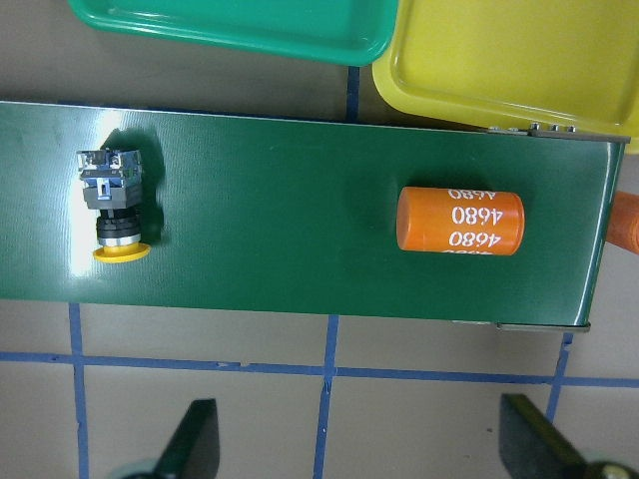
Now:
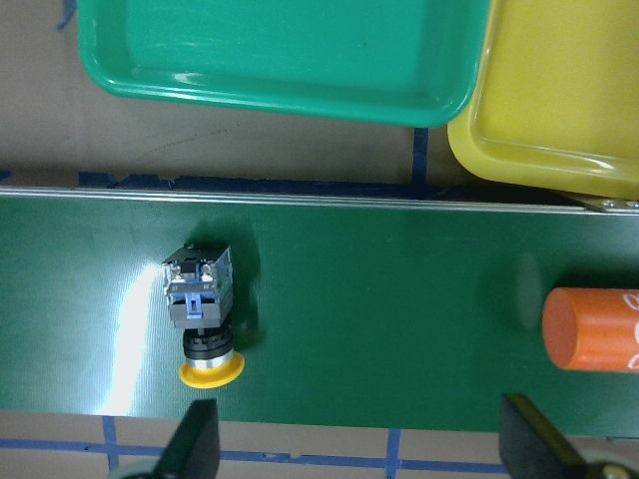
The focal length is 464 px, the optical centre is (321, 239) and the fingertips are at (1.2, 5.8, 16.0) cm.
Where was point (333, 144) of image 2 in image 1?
[280, 82]
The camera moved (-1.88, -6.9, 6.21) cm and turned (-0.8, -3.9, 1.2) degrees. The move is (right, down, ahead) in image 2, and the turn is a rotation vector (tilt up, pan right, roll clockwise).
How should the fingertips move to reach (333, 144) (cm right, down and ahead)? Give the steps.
In image 1: (280, 82)
Lens distortion: small
Without the rotation = (280, 82) rotated by (0.8, 3.9, -1.2) degrees = (308, 76)
Disparity in y = 76 - 144 = -68 px
Pixels from centre = 76 - 239 = -163 px
Depth = (focal length * move down - pixels from centre * move ahead) / disparity = (464 * (-6.9) - (-163) * 6.21) / (-68) = (-3201.6 - (-1012.23)) / (-68) = -2189.37 / (-68) = 32.2 cm
Right of the camera = (x - centre x) * depth / focal length = (333 - 321) * 32.2 / 464 = 0.8 cm
Down from the camera = (y - centre y) * depth / focal length = (144 - 239) * 32.2 / 464 = -6.6 cm
From the fingertips = (right, down, depth) - fingertips = (0.8, -6.6, 32.2) - (1.2, 5.8, 16.0) = (-0.4, -12.4, 16.2) cm
Would closing now pinch that exact spot? no
